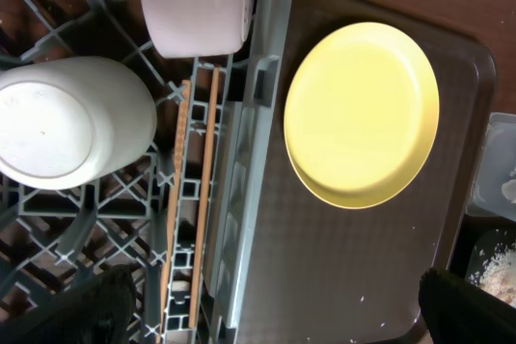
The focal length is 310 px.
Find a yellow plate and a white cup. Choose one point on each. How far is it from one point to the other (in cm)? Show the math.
Yellow plate: at (363, 105), depth ≈ 32.8 cm
White cup: at (65, 116), depth ≈ 13.9 cm
Gap in the image plane ≈ 19.2 cm
Depth gap = 32.8 - 13.9 = 18.9 cm
Total distance = √(gap in the image plane² + depth gap²) = √(19.2² + 18.9²) = 26.9 cm
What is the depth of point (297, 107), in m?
0.303
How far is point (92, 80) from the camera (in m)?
0.149
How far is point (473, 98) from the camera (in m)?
0.382
